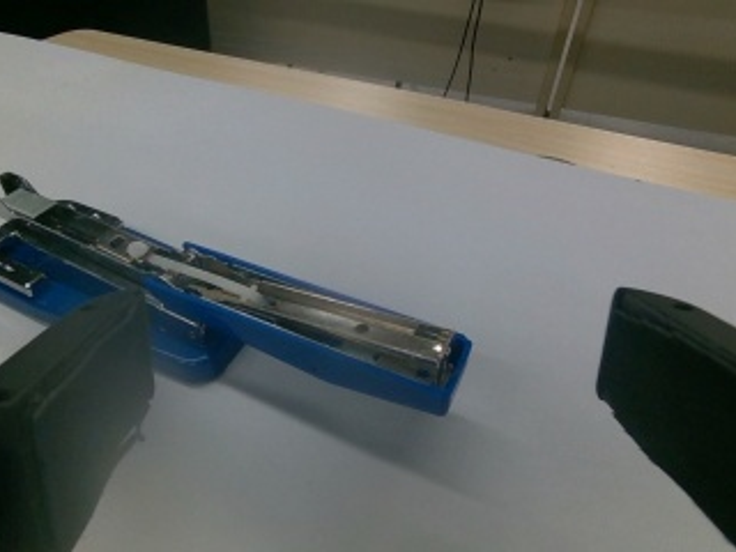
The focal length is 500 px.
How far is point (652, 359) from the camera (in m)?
0.08
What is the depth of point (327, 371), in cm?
15.9
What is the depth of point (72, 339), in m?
0.07
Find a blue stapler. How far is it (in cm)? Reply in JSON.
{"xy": [63, 256], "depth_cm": 20.3}
